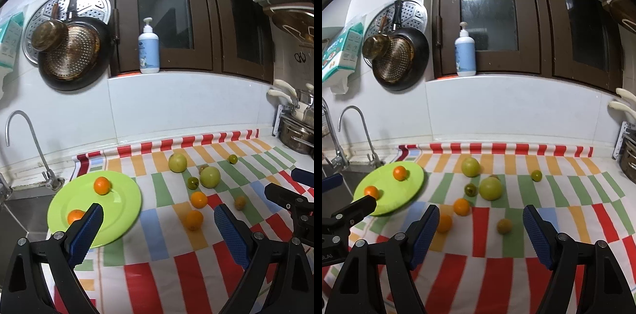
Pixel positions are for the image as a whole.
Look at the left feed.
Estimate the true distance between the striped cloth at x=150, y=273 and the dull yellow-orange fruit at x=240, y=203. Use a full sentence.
Taking depth into account, the striped cloth at x=150, y=273 and the dull yellow-orange fruit at x=240, y=203 are 21.1 centimeters apart.
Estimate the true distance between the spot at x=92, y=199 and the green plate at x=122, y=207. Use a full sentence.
Taking depth into account, the spot at x=92, y=199 and the green plate at x=122, y=207 are 8.1 centimeters apart.
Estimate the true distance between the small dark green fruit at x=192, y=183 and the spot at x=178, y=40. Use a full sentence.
Taking depth into account, the small dark green fruit at x=192, y=183 and the spot at x=178, y=40 are 47.5 centimeters apart.
